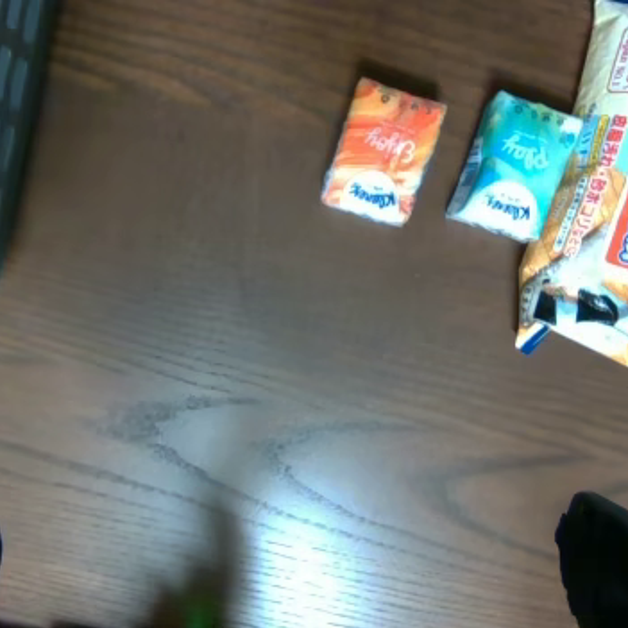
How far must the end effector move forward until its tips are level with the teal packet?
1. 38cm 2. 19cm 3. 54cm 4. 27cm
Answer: 4
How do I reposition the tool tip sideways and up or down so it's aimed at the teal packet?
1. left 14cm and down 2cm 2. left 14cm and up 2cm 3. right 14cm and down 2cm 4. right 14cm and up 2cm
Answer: 4
